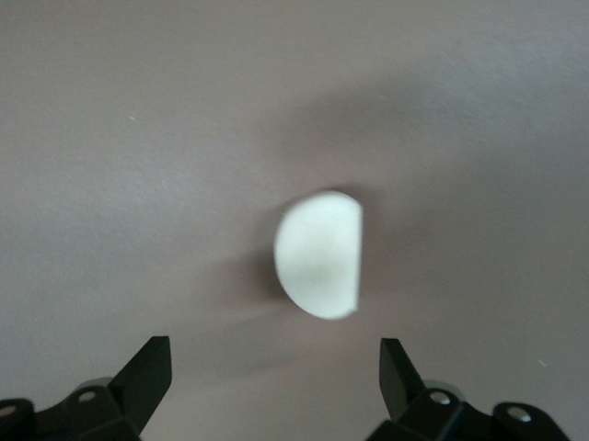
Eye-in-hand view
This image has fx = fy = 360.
If I'm looking through this camera, how far away is the spot at pixel (x=507, y=96)? Tell me briefly. Answer: 0.191 m or so.
How far does the camera sit from the spot at pixel (x=137, y=76)? Answer in a sentence. Answer: Its depth is about 0.190 m.
If you measured straight from the spot at pixel (x=249, y=130) to the spot at pixel (x=381, y=282) with a ruler, what would you get? Tell me briefly. Answer: Around 0.116 m, point to point.
i need the depth for the spot at pixel (x=474, y=297)
Answer in a sentence. Answer: I'd estimate 0.213 m.
I want to know how far the spot at pixel (x=229, y=106) is from the camera. Tell me briefly. Answer: Looks like 0.193 m.
the depth at the spot at pixel (x=310, y=242)? Answer in a sentence. Answer: That's 0.185 m.
If you measured straight from the spot at pixel (x=137, y=76) to the spot at pixel (x=310, y=242) with a ruler, what would you get? Tell me briefly. Answer: 0.128 m or so.
Estimate the camera's range to the spot at pixel (x=249, y=130). Answer in a sentence. Answer: The spot at pixel (x=249, y=130) sits about 0.195 m away.
